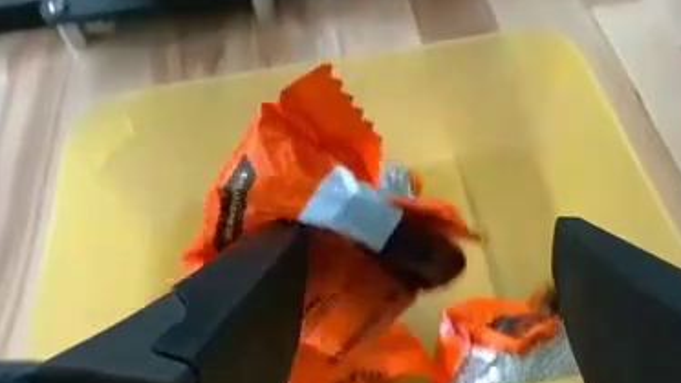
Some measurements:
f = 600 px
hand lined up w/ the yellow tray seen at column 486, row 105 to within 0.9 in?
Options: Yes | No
No

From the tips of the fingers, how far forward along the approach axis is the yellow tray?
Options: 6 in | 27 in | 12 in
6 in

